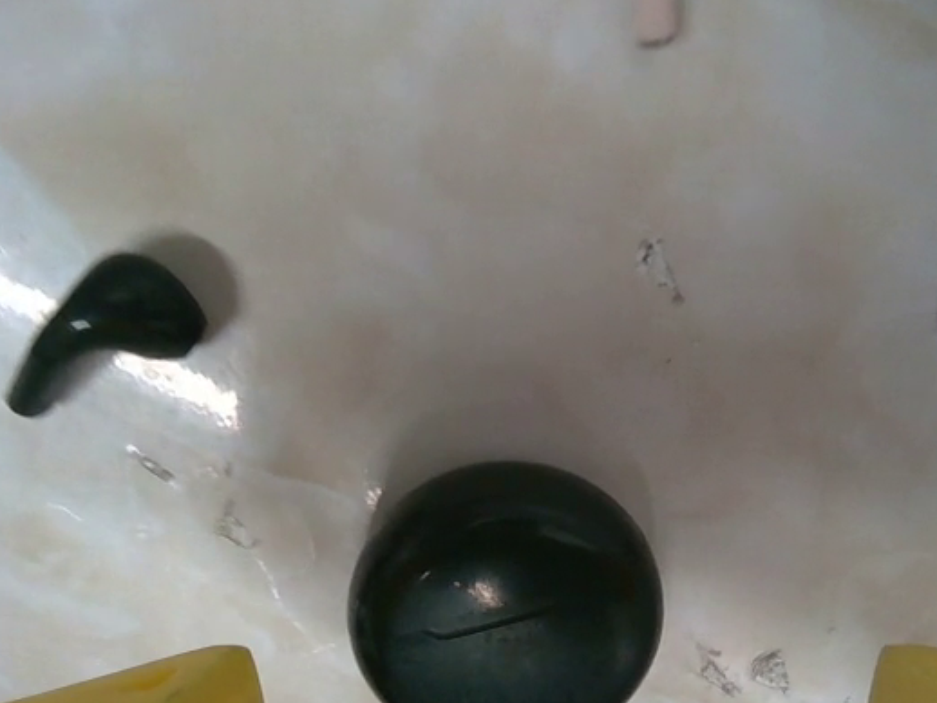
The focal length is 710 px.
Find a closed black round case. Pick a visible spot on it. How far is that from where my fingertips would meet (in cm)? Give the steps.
Where the fingertips would meet: at (567, 681), depth ≈ 9.3 cm
Closed black round case: at (505, 604), depth ≈ 10.8 cm
Ahead = object depth - fingertip depth = 10.8 - 9.3 = 1.5 cm
Right of the fingertips ≈ -0.9 cm
Down from the fingertips ≈ -0.6 cm
Total distance = √(ahead² + right² + down²) = √(1.5² + (-0.9)² + (-0.6)²) = 1.8 cm
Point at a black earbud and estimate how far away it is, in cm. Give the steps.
Pixel: (102, 324)
Edges: (26, 354), (187, 290)
Size in the image = √((187 - 26)² + (354 - 290)²) = 173 px
True size ≈ 2.3 cm
Depth = focal length · true size / size in the image = 710 · 2.3 / 173 = 9.4 cm
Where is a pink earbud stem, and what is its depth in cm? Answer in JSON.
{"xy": [657, 4], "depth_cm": 9.6}
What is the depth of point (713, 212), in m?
0.11
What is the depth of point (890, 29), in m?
0.10
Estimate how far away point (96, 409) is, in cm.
10.8
